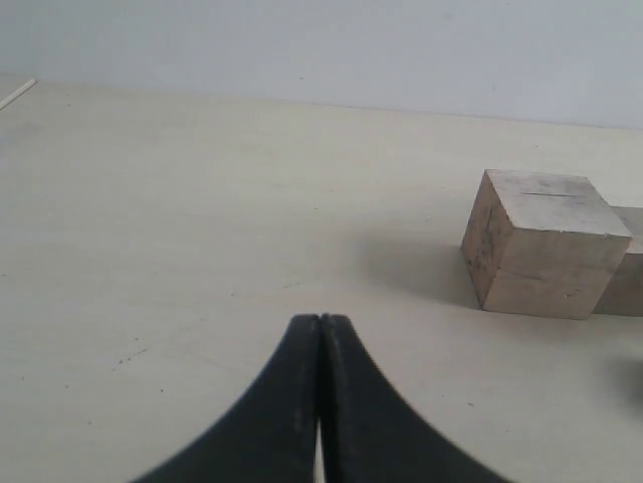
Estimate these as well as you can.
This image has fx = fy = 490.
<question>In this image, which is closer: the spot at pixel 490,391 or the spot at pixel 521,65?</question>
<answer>The spot at pixel 490,391.</answer>
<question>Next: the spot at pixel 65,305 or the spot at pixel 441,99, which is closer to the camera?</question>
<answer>The spot at pixel 65,305.</answer>
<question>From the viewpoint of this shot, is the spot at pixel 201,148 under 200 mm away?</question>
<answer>Nope.</answer>
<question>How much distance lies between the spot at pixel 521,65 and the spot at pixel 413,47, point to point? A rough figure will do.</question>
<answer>139 mm.</answer>
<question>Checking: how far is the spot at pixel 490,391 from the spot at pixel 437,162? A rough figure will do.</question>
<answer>304 mm.</answer>
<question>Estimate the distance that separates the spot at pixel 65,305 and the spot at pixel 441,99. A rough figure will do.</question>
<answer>510 mm.</answer>
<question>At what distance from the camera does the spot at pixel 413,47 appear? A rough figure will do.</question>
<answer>623 mm.</answer>
